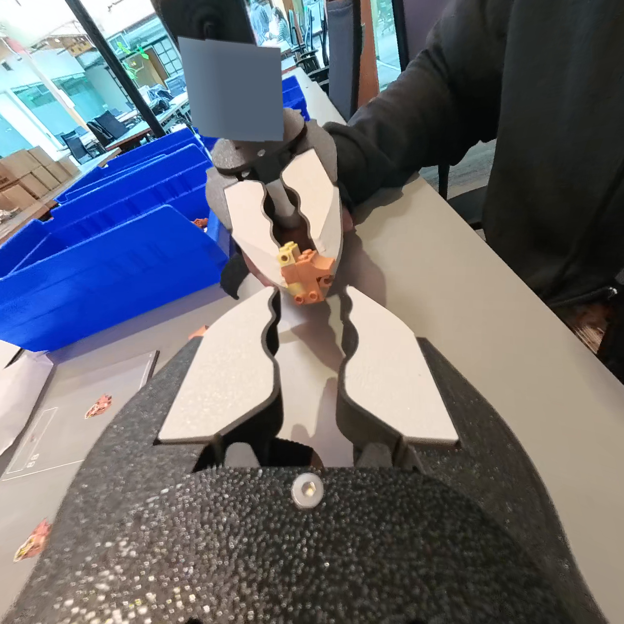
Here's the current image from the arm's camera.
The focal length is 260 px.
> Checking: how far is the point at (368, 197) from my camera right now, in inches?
12.4 inches
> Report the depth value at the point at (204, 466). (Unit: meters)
0.060 meters
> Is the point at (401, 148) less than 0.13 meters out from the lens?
No
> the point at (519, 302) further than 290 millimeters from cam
No
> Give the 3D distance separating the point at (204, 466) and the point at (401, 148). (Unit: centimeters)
33.4 centimeters
